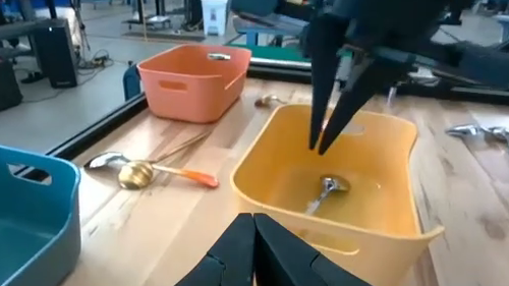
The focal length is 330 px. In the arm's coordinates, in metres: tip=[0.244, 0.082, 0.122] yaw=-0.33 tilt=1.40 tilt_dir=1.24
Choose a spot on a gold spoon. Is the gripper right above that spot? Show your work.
Gold spoon: at (134, 175)
Spot straight below the gripper: below the picture
Offset right in the picture ≈ -0.113 m
Offset up in the picture ≈ 0.236 m
Picture right, in the arm's axes = (cos(yaw), sin(yaw)) = (cos(-0.33), sin(-0.33)) = (0.946, -0.324)
Picture up, in the arm's axes = (-sin(yaw), cos(yaw)) = (0.324, 0.946)
Move = offset right × picture right + offset up × picture up = -0.113 × (0.946, -0.324) + 0.236 × (0.324, 0.946) = (-0.030, 0.260) m
Goal = tip + move = (0.244, 0.082) + (-0.030, 0.260) = (0.214, 0.342) m
Distance to move = √((-0.030)² + 0.260²) = 0.262 m
Lined up (within 0.02 m)? 0.262 ≥ 0.02, so no
